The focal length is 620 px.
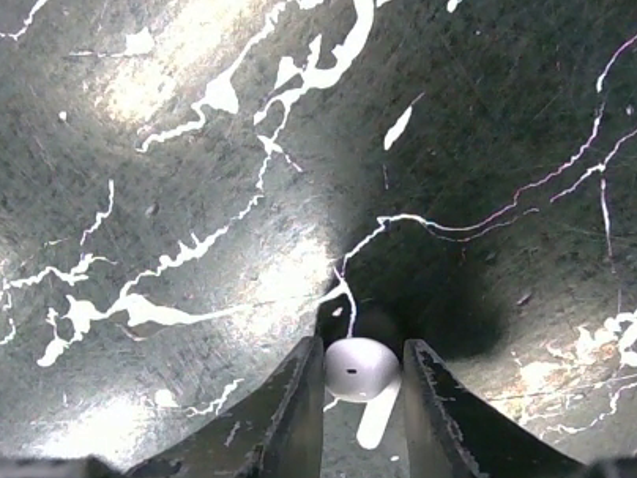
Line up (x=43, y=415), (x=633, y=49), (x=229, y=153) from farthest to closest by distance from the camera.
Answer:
(x=43, y=415) > (x=229, y=153) > (x=633, y=49)

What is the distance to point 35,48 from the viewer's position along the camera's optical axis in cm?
14.5

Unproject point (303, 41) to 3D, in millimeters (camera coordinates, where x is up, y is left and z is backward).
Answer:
(41, 3, -133)

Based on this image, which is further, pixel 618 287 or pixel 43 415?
pixel 43 415

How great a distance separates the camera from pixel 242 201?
14.6 cm

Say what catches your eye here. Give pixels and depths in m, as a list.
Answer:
- table (612, 73): 0.122 m
- earbud (360, 374): 0.142 m

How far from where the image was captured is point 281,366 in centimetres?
12.0

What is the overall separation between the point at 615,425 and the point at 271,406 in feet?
0.31

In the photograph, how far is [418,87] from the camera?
13.1cm

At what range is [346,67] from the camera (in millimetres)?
133

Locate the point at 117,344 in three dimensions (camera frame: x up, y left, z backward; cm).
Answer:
(-2.8, 5.3, -16.6)

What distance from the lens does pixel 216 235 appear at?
5.92 inches

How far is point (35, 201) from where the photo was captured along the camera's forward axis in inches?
6.19

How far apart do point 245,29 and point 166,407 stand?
10.0 centimetres

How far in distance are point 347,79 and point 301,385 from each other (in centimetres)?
6.5

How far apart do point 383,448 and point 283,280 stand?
0.174 feet

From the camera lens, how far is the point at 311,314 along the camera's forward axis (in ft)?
0.50

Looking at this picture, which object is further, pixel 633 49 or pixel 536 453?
pixel 633 49
